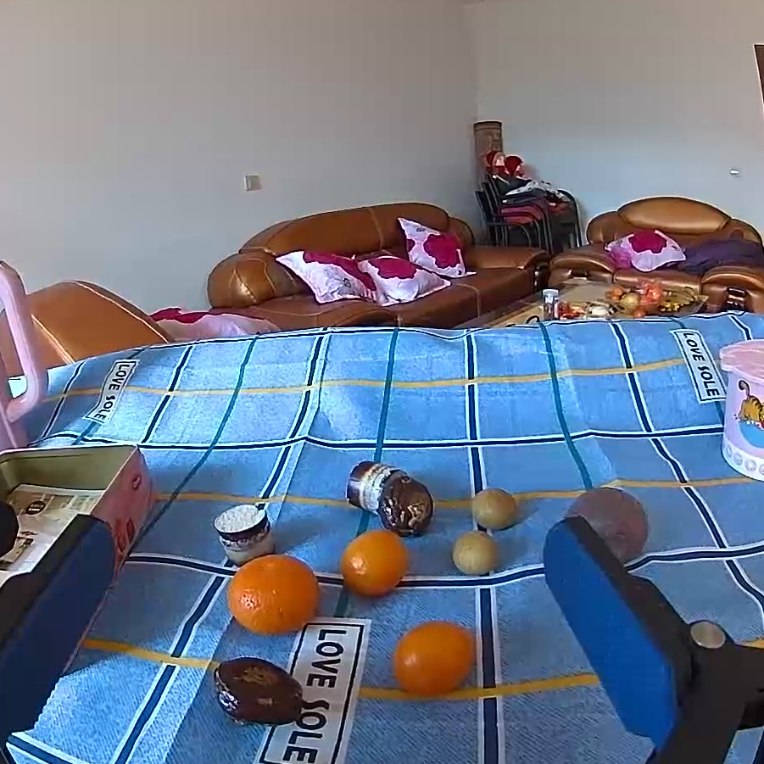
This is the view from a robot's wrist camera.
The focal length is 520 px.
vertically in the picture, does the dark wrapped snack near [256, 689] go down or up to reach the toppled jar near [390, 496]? Up
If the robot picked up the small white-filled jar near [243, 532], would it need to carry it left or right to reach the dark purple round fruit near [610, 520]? Right
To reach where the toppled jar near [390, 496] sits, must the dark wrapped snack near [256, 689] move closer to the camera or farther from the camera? Farther
